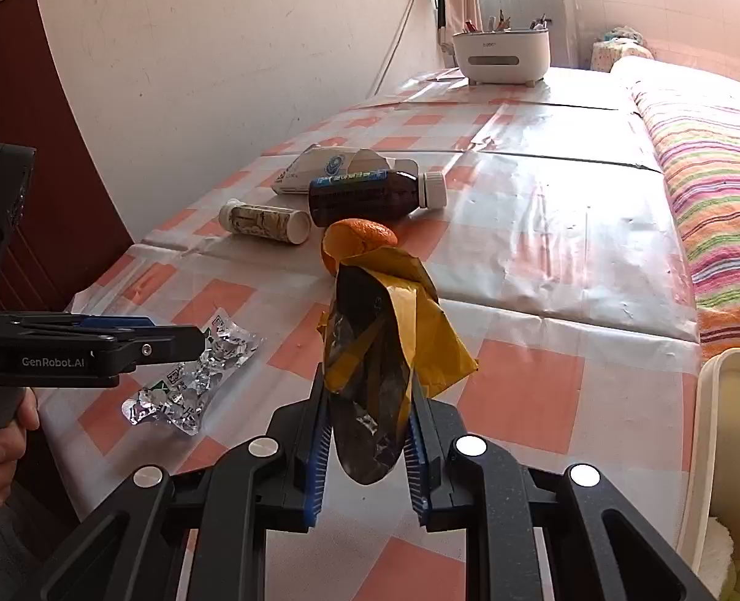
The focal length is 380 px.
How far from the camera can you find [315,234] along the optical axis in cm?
32.3

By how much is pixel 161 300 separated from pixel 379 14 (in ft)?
3.935

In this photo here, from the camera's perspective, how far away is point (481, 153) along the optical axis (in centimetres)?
39.1

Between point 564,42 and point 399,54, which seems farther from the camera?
point 564,42

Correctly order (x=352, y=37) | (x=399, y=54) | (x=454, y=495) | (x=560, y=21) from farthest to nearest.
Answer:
(x=560, y=21) → (x=399, y=54) → (x=352, y=37) → (x=454, y=495)

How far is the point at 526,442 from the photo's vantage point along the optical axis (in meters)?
0.145

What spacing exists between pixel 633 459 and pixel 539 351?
0.251 feet

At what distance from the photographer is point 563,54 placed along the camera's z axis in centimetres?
147.5

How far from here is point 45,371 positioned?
10.1cm

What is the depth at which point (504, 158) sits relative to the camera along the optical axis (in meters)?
0.367

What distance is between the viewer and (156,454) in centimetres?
17.6

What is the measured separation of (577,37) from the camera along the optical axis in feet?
5.257

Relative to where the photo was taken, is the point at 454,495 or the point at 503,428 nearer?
the point at 454,495

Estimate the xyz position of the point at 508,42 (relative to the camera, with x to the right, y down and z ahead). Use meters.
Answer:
(0.276, -0.500, 0.575)

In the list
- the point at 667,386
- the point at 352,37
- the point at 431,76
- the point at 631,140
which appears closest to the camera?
the point at 667,386

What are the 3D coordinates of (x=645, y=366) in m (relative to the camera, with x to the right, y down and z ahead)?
(0.140, 0.035, 0.152)

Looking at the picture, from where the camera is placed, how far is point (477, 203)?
0.305 m

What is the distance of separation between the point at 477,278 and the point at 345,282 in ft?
0.484

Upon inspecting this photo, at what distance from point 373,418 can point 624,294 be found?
18.5 centimetres

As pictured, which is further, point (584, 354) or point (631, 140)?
point (631, 140)

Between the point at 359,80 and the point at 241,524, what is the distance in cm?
117.7

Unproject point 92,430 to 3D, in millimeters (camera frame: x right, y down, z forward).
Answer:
(-187, 91, 194)

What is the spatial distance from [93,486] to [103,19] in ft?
2.321
